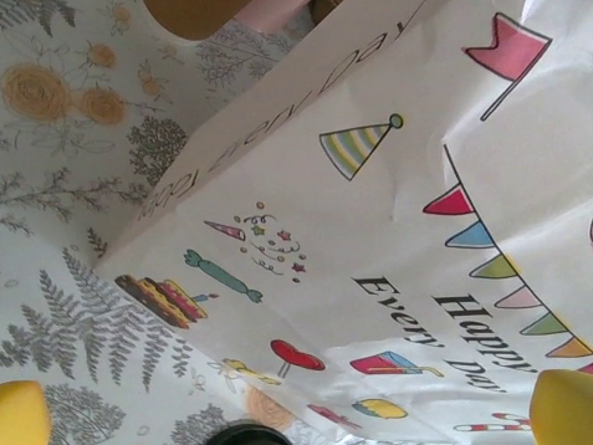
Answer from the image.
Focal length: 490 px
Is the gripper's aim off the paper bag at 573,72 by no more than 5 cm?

Nope

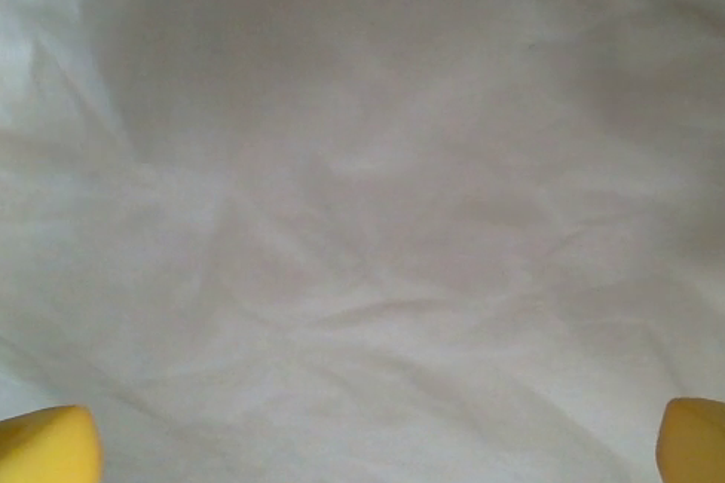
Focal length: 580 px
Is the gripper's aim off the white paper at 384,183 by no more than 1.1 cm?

Nope

